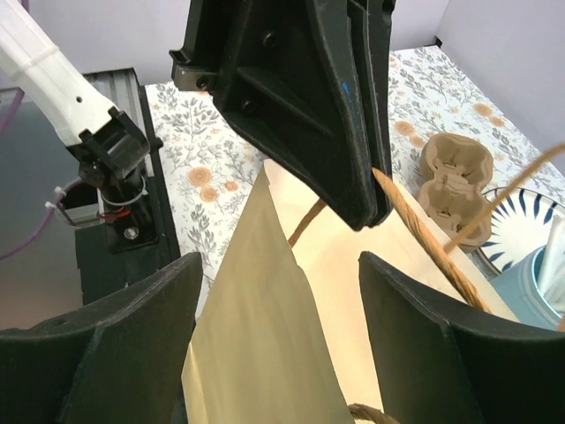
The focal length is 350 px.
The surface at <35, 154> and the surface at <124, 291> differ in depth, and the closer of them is the surface at <124, 291>.
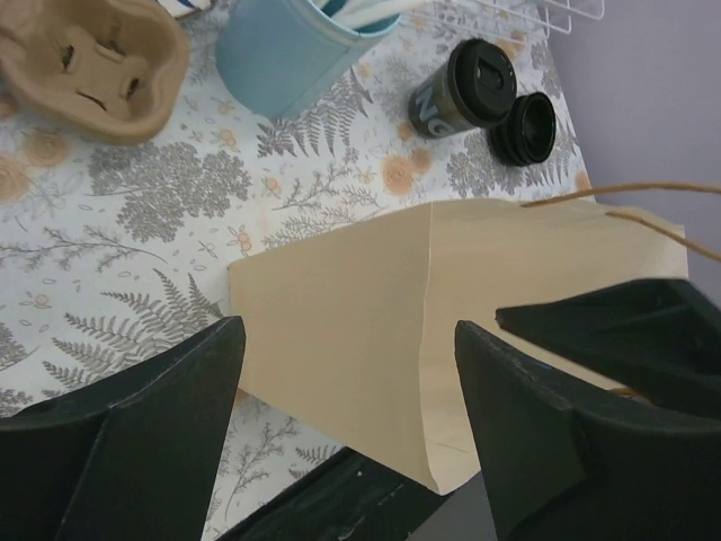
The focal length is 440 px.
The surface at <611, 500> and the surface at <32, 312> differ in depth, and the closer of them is the surface at <611, 500>.
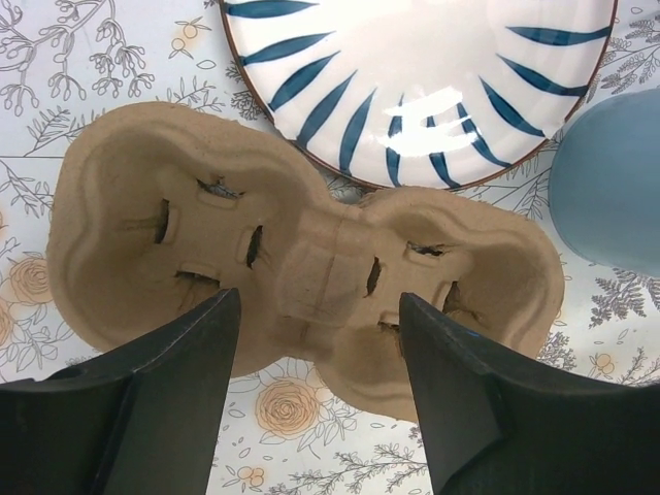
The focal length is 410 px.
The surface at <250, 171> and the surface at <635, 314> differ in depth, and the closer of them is the surface at <250, 171>.
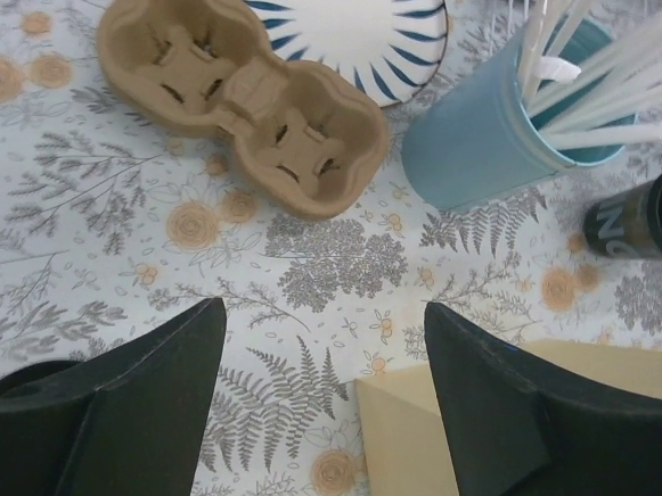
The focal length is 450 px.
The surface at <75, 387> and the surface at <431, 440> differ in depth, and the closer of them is the surface at <75, 387>.
